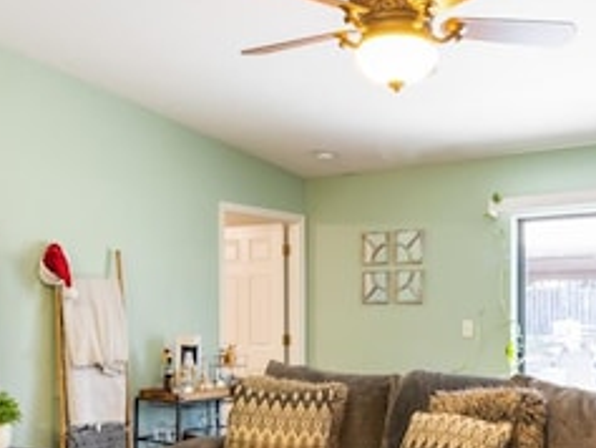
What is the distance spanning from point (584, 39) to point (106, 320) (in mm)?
3043

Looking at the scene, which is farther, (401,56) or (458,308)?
(458,308)

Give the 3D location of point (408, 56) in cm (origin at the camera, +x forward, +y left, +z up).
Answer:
(231, -34, 49)

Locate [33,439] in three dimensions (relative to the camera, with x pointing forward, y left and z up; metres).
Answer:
(4.30, 1.44, -1.21)

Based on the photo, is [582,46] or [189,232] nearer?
[582,46]

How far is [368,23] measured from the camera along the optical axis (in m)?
2.33

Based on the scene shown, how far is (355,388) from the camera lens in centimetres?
351

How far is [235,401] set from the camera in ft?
11.5

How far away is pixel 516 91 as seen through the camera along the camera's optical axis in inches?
159

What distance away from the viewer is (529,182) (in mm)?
5023

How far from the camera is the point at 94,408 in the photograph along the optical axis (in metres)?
4.44

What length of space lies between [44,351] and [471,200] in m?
2.93

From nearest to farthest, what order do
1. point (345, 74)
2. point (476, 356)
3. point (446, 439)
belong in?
point (446, 439)
point (345, 74)
point (476, 356)

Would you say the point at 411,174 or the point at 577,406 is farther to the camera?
the point at 411,174

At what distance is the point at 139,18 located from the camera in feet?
12.6

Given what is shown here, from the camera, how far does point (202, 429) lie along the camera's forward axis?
5.28 meters

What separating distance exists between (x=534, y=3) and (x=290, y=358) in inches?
142

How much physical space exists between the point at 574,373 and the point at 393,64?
3212 millimetres

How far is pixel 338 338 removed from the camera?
19.2ft

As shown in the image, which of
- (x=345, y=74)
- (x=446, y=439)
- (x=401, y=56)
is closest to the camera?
(x=401, y=56)

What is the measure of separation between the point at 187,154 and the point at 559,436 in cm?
329

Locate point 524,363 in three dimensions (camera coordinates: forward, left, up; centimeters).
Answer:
(496, -157, -96)

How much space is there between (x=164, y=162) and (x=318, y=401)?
7.61 ft
